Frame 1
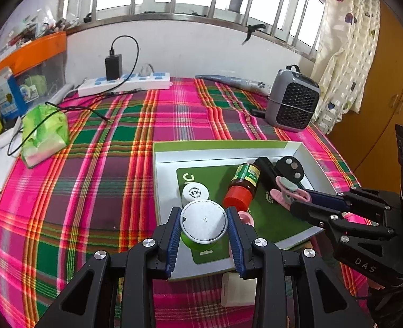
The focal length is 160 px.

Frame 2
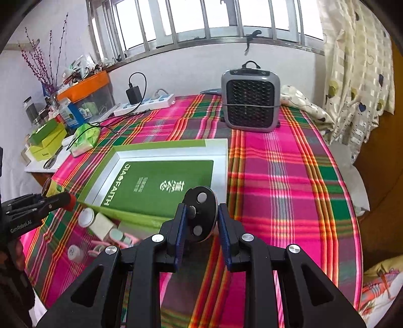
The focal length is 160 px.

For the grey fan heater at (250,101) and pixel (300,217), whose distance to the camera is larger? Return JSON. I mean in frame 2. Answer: {"value": "grey fan heater at (250,101)"}
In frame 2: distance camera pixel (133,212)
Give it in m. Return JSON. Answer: {"value_m": 0.213}
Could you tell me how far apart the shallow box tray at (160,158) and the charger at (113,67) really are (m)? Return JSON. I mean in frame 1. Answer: {"value_m": 0.312}
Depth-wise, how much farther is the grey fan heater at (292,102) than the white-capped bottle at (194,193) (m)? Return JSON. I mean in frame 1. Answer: {"value_m": 0.111}
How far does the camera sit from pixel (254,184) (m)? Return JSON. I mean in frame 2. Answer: {"value_m": 0.220}
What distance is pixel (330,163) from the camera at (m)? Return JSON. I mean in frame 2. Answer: {"value_m": 0.219}
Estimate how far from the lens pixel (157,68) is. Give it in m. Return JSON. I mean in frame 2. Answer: {"value_m": 0.574}
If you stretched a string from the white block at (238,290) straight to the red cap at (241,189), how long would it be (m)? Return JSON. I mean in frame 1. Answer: {"value_m": 0.098}
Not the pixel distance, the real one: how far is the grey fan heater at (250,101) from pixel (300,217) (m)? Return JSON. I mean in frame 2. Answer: {"value_m": 0.219}
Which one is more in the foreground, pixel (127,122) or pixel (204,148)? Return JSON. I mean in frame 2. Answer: {"value": "pixel (204,148)"}
